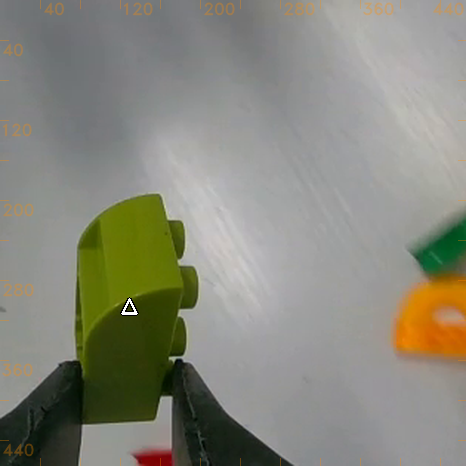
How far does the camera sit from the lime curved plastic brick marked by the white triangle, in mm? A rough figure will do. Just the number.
117
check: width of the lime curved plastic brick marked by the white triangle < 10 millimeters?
no
